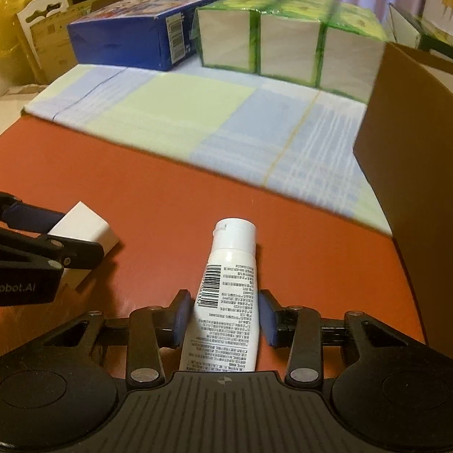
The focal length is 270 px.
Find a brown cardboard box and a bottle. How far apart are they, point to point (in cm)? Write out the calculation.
Brown cardboard box: at (430, 156), depth: about 13.0 cm
Bottle: at (221, 338), depth: about 12.0 cm
Offset in the image plane: about 16.3 cm
Depth offset = 13.0 - 12.0 = 1.0 cm
Total distance = sqrt(offset in the image plane^2 + depth offset^2) = sqrt(16.3^2 + 1.0^2) = 16.3 cm
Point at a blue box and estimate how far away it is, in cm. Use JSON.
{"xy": [144, 31], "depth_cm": 28.9}
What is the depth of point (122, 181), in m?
0.23
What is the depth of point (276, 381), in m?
0.06
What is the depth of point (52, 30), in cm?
73.8
